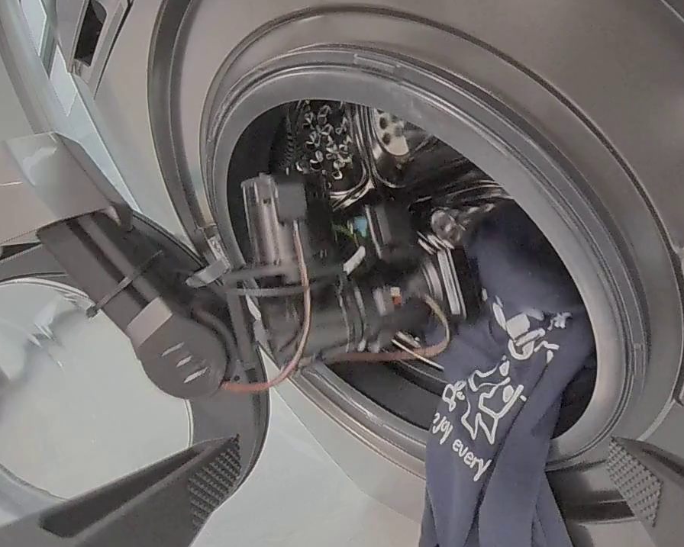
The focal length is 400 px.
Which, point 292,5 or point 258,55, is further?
point 258,55

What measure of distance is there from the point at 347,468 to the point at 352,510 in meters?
0.13

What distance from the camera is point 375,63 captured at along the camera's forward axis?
5.58 inches

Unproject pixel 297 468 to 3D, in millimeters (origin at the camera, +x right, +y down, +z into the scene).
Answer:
(-102, 407, 798)

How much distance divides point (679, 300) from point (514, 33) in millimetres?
116

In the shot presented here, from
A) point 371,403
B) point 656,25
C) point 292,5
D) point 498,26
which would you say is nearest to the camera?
point 656,25

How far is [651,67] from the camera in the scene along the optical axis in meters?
0.08

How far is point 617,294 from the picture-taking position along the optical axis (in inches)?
5.09

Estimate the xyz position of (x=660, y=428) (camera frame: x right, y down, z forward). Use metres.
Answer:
(0.157, 0.084, 0.155)

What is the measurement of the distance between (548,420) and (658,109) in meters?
0.20

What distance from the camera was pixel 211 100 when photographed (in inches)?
9.56

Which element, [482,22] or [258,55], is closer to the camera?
[482,22]

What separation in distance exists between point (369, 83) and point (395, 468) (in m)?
0.41

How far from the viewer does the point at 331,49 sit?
0.503 feet

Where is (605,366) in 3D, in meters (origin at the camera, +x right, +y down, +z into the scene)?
(0.118, 0.045, 0.154)

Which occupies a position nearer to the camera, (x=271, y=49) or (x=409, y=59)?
(x=409, y=59)

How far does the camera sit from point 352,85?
154mm

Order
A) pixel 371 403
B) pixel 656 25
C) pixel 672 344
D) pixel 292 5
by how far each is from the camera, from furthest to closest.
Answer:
pixel 371 403
pixel 292 5
pixel 672 344
pixel 656 25

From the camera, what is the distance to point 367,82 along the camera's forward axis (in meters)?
0.15

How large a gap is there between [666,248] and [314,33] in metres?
0.17

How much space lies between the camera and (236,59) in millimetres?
203

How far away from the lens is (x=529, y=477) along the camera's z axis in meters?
0.22

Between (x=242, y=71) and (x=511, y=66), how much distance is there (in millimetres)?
152
